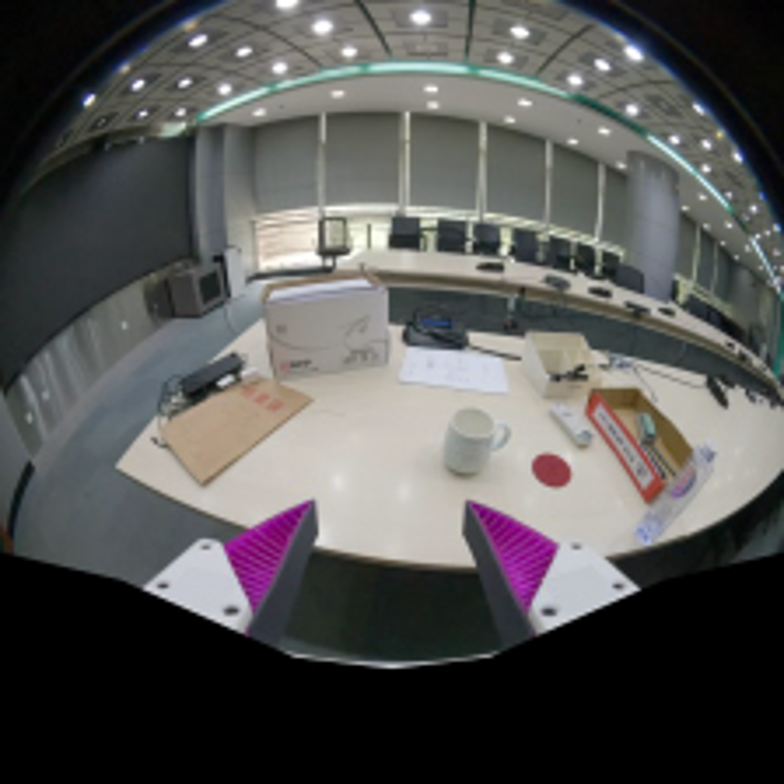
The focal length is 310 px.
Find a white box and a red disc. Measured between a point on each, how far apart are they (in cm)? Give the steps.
White box: pixel (327, 327), depth ≈ 74.1 cm
Red disc: pixel (554, 467), depth ≈ 54.8 cm
Gap in the image plane ≈ 58.5 cm
Depth gap = 74.1 − 54.8 = 19.3 cm
Straight-line distance = √(gap in the image plane² + depth gap²) = √(58.5² + 19.3²) = 61.6 cm
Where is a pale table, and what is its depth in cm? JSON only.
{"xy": [351, 449], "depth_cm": 59.4}
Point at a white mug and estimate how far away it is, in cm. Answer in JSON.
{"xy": [474, 439], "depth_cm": 48.3}
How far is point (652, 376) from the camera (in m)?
0.90
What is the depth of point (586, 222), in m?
4.53
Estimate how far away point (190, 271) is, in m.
2.93
